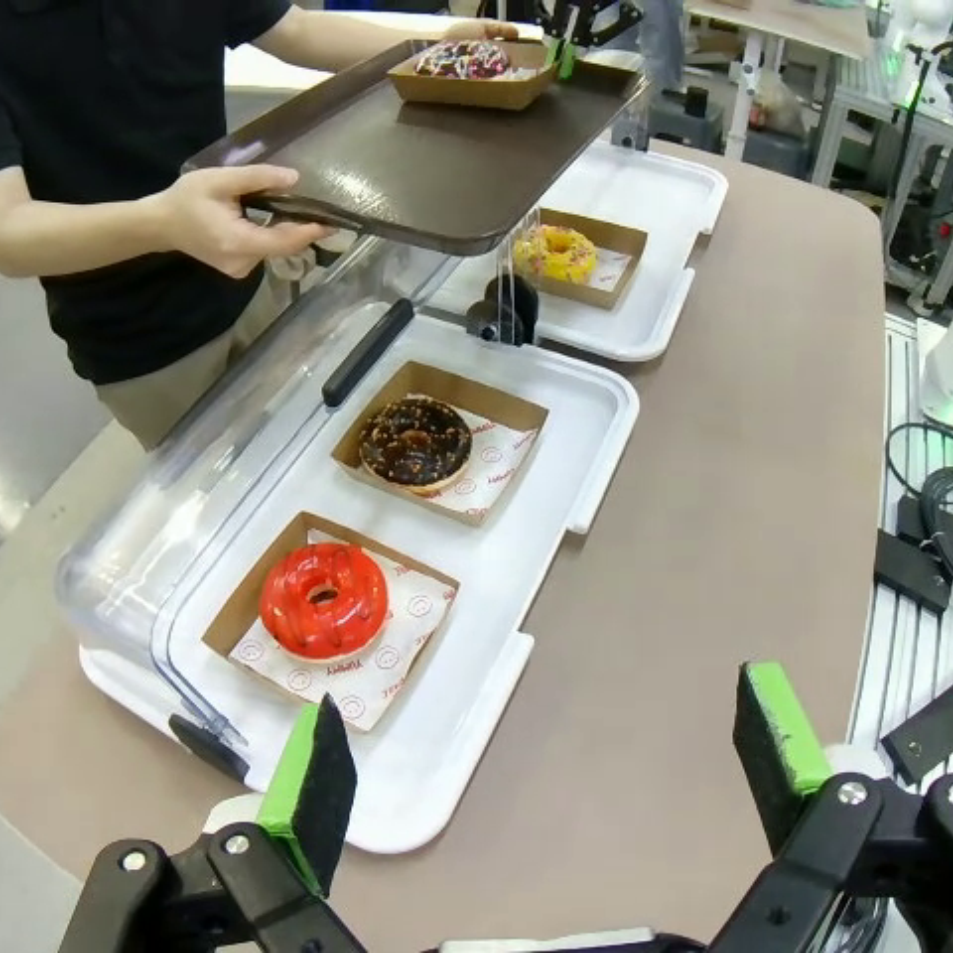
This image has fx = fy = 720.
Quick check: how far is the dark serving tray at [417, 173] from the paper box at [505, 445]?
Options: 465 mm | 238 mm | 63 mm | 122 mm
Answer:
238 mm
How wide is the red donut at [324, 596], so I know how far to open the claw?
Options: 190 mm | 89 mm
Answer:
89 mm
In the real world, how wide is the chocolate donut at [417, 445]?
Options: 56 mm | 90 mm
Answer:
90 mm
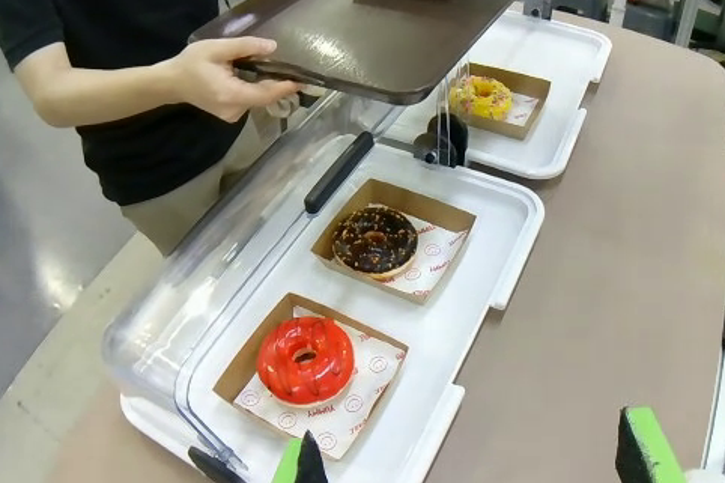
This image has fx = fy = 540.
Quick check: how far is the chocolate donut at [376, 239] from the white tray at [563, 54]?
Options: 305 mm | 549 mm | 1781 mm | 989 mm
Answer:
549 mm
